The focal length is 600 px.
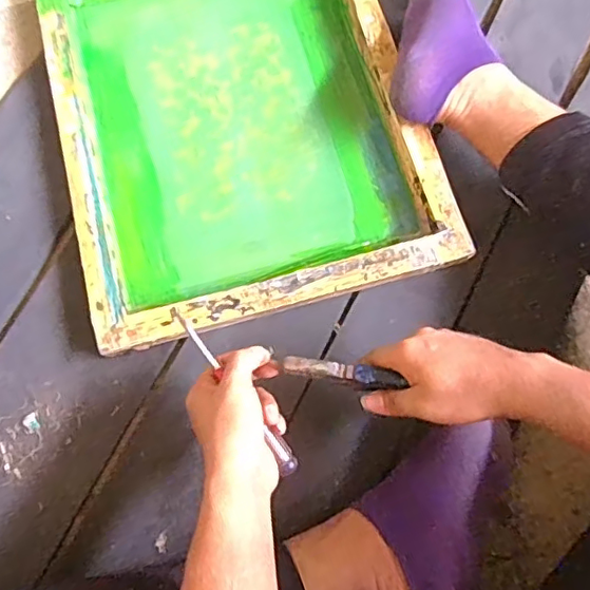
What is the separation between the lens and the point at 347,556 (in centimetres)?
56.6

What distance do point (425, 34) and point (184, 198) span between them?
12.96 inches

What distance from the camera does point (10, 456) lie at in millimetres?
619

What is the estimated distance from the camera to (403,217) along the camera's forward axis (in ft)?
2.27

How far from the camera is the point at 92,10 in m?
0.73

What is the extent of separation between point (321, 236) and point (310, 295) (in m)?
0.09

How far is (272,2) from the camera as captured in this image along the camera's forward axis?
75.6cm

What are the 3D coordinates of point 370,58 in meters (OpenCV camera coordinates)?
(0.091, -0.282, 0.695)

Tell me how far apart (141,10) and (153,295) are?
0.38 m

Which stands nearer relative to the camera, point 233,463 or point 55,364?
point 233,463

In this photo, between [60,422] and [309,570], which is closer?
[309,570]

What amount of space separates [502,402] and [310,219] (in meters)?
0.31

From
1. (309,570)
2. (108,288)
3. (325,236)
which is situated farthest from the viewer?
(325,236)

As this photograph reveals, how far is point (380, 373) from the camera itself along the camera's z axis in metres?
0.54

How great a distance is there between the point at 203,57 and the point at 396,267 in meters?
0.36

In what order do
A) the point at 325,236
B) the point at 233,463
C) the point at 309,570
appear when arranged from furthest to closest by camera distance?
1. the point at 325,236
2. the point at 309,570
3. the point at 233,463

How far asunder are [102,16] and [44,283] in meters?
0.35

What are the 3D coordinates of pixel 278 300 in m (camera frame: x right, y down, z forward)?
(-0.018, 0.004, 0.631)

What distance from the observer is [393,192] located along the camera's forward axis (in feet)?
2.30

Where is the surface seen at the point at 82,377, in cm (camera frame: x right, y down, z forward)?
(-23.2, 8.9, 65.1)

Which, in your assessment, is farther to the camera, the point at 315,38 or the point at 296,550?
the point at 315,38

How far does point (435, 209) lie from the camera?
0.65m

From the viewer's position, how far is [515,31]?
747 mm
